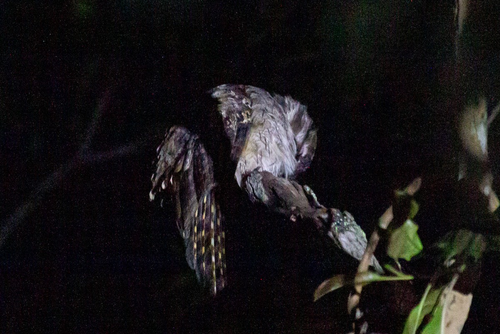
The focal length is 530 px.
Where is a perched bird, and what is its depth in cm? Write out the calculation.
Position in the image: (257, 170)
Edge pixels: (177, 208), (315, 137)
Span in pixels = √((315 − 177)² + (208 − 137)²) = 155 px
Physical span ≈ 24.0 cm
Depth = focal length × physical span / span in pixels = 530 × 24.0 / 155 = 82.1 cm
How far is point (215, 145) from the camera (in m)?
0.787
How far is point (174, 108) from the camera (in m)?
0.918
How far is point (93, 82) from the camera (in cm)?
90.5
